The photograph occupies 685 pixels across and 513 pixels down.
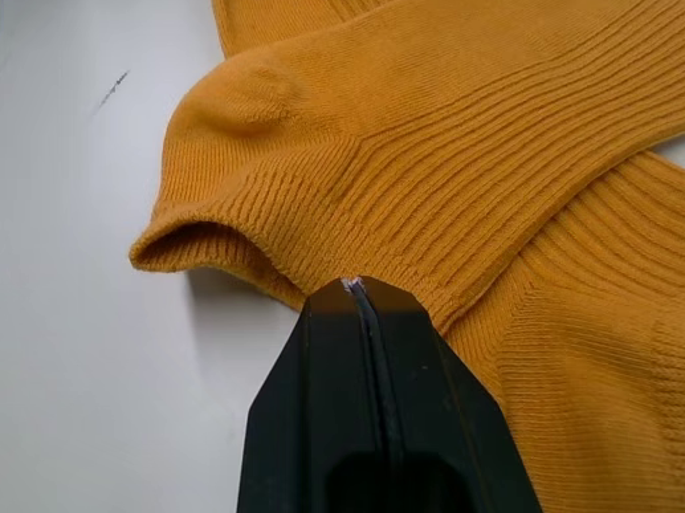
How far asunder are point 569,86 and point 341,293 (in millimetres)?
86

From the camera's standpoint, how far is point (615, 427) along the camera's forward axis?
0.305 ft

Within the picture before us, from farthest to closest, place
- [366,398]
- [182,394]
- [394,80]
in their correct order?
1. [394,80]
2. [182,394]
3. [366,398]

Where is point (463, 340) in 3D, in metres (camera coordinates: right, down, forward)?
(0.025, 0.017, 0.110)

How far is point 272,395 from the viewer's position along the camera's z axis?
0.068m

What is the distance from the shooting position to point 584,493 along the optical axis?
0.303ft

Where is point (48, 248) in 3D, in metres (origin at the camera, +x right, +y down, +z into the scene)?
(-0.078, -0.002, 0.132)

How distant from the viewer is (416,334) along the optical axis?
2.98 inches

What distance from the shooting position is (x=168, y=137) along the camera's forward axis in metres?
0.133

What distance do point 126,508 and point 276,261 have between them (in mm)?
57

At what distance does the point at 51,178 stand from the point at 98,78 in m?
0.040

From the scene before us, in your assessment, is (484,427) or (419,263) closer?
(484,427)

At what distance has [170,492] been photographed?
0.331 feet

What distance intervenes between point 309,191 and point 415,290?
1.25 inches

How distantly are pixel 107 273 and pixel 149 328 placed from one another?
2.0cm

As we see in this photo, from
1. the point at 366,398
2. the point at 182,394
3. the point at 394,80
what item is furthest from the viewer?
the point at 394,80

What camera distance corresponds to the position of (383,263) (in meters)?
0.113

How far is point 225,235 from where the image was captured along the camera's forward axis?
0.110 m

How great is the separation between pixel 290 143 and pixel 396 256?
0.039 m

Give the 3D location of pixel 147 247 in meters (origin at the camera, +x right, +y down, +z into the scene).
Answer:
(-0.042, -0.002, 0.108)

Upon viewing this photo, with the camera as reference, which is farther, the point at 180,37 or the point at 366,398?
the point at 180,37

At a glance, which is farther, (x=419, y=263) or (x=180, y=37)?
(x=180, y=37)

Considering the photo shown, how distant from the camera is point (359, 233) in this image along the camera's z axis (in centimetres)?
11.5
